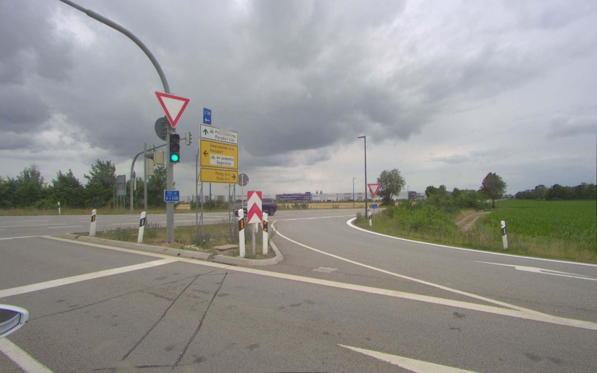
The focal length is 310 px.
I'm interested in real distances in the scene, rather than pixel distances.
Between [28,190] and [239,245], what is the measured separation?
41814mm

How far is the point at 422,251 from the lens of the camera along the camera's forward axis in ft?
31.0

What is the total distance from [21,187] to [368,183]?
40556 mm

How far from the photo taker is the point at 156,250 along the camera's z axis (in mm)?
8492

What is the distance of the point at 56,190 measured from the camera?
39.0 meters

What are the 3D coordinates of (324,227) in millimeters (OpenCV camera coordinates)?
(1552, 2098, 18566)

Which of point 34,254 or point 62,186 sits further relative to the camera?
point 62,186

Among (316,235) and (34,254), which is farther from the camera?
(316,235)

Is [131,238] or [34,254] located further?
[131,238]

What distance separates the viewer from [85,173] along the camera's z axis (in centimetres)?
4017

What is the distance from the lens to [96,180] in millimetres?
40824

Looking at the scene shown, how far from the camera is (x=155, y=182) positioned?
39.9 meters

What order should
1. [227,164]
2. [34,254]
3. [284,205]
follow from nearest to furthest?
[34,254] → [227,164] → [284,205]

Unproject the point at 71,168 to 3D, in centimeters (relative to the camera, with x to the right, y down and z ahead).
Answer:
(-2917, -290, 3914)

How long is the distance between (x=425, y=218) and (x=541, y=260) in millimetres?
10529

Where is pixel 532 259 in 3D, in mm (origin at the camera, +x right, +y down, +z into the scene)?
(6629, 1827, 8653)

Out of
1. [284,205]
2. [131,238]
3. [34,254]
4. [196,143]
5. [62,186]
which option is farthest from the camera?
[284,205]

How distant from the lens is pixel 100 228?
589 inches

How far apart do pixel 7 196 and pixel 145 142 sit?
117 feet

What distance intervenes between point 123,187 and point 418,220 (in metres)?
29.1

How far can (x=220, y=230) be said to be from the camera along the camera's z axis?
1577 centimetres

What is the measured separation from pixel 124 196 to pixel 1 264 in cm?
3555

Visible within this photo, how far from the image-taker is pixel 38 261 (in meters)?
7.05
